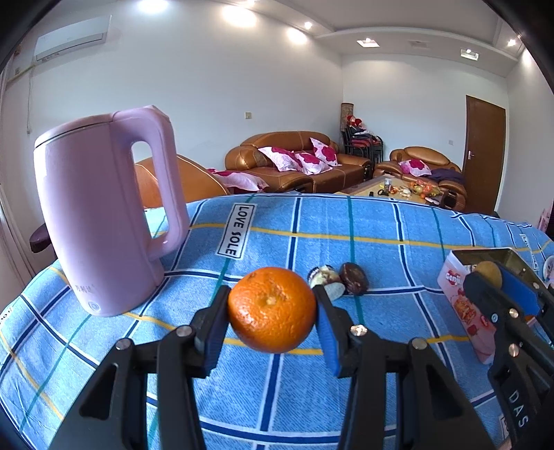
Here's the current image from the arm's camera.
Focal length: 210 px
> Could you tell me how far apart the blue checked cloth located at (346, 242) and pixel (139, 375) really are?
A. 26.3 cm B. 37.1 cm
A.
> camera distance: the orange located at (272, 309) less than the pink kettle located at (100, 211)?
A. No B. Yes
B.
> Estimate the camera's range to the blue checked cloth located at (346, 242).
A. 26.7 cm B. 226.1 cm C. 54.4 cm D. 110.9 cm
A.
> Out of pixel (369, 244) and pixel (229, 312), which one is the farther away?
A. pixel (229, 312) B. pixel (369, 244)
B.
> Distance of pixel (350, 225) from camera < 54 cm?
A. Yes B. No
A.
> Quick one: pixel (311, 252) or pixel (303, 321), which is farther out from the camera?
A. pixel (311, 252) B. pixel (303, 321)
A.
> which one closer to camera, pixel (139, 375) or pixel (364, 124)?
A. pixel (139, 375) B. pixel (364, 124)
A.
